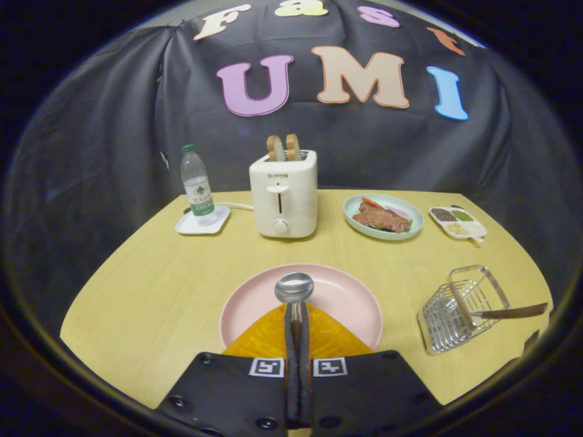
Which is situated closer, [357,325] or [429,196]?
[357,325]

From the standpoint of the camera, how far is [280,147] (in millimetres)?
413

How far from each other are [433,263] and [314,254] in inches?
9.75

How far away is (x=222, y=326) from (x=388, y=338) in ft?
0.710

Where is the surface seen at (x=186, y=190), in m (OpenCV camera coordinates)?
(-0.256, -0.081, 0.435)

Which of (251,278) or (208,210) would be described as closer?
(251,278)

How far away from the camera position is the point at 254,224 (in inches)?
19.48

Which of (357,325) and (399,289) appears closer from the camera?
(357,325)

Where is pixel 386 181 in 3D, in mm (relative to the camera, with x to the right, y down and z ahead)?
(369, -168, 703)

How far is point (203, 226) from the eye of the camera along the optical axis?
1.586 feet

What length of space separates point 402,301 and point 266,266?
246 millimetres

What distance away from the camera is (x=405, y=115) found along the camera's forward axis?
55.0 cm

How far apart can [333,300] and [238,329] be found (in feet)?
0.469

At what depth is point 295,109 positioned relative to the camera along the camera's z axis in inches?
24.11

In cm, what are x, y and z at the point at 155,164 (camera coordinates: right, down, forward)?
(-62.4, -28.8, 72.2)

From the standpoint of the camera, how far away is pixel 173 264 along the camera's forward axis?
353 millimetres

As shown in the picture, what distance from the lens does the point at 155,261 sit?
361mm

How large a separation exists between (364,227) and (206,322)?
0.361 m

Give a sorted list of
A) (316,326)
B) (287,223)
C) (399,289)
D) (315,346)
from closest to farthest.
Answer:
(315,346) < (316,326) < (399,289) < (287,223)

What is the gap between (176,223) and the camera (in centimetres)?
52.2

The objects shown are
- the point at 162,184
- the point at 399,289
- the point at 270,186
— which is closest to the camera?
the point at 399,289

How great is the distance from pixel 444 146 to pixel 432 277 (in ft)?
2.104

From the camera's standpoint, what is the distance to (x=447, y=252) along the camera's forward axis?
334mm
